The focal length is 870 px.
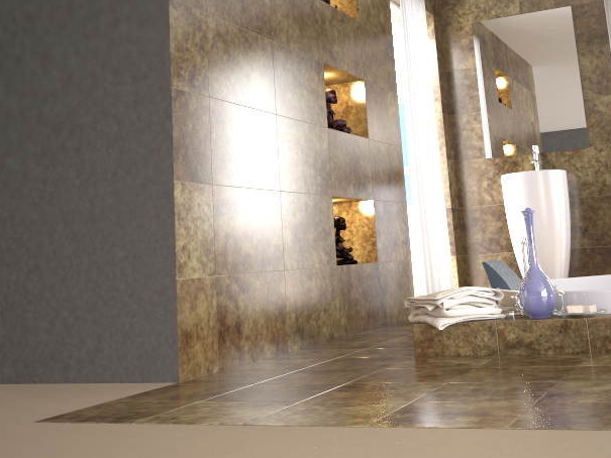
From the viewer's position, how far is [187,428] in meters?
2.33

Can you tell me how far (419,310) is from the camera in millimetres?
3572

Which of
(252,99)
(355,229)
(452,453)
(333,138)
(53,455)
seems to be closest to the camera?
(452,453)

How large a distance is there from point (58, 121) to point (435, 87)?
3.71 metres

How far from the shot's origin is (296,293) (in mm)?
4135

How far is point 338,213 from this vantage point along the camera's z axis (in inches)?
205

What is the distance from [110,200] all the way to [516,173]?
3.50 meters

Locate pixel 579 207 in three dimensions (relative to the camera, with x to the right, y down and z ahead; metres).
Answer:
(1.98, -0.16, 6.33)

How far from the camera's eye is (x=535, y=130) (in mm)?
6454

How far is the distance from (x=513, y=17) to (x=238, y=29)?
11.2ft

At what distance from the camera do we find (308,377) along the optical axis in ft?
10.3

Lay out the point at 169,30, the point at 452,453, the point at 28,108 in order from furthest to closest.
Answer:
the point at 28,108 > the point at 169,30 > the point at 452,453

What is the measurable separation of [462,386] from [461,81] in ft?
14.4

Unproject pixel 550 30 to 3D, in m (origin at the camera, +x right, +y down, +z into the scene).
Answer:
(1.85, -1.48, 6.39)

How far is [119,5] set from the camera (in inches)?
134

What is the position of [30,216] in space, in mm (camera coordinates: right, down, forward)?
(-1098, -57, 3573)

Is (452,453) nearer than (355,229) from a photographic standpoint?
Yes

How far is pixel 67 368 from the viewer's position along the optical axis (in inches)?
137

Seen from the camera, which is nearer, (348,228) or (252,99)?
(252,99)

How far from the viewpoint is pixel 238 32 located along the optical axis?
12.4 ft

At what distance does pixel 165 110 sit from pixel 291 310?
3.98 ft

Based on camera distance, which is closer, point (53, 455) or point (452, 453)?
point (452, 453)

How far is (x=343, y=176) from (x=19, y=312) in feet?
6.11
